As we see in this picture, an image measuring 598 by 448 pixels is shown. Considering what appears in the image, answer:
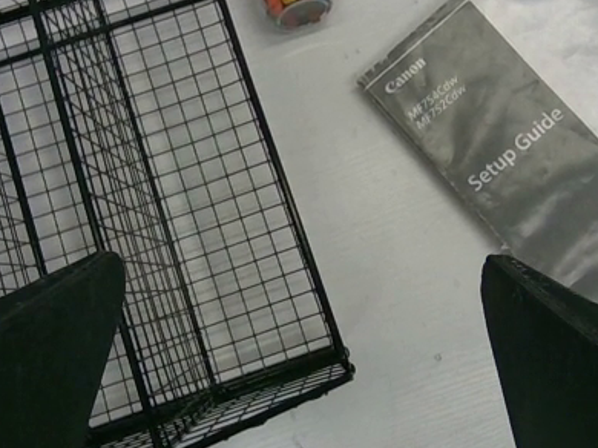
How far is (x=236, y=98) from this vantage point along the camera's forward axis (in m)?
0.385

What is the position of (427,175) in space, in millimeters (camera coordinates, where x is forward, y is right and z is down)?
(375, 81, -31)

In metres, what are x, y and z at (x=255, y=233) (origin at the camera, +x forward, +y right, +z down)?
(0.376, -0.027, 0.006)

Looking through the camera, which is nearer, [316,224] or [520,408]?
[520,408]

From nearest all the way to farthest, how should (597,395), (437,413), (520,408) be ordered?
(597,395)
(520,408)
(437,413)

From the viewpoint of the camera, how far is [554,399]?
0.339ft

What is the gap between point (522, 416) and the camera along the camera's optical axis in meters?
0.120

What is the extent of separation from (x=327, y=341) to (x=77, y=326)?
0.832 ft

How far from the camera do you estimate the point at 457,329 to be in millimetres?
365

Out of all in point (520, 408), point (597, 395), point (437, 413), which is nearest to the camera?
point (597, 395)

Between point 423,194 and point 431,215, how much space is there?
0.56 inches

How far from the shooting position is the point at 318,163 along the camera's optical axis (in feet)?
1.243

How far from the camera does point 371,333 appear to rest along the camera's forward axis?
0.368m

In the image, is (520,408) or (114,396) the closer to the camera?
(520,408)

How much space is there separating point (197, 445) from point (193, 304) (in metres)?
0.155

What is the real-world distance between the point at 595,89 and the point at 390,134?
0.129 metres

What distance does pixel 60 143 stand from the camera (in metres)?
0.385

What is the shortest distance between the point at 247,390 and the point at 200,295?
0.217ft

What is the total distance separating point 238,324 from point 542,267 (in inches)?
7.33

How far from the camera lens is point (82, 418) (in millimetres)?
131

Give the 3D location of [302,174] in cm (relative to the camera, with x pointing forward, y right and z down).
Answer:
(37.9, 0.3, -3.2)

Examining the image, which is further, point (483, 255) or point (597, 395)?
point (483, 255)

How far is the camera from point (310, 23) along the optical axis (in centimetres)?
38.5
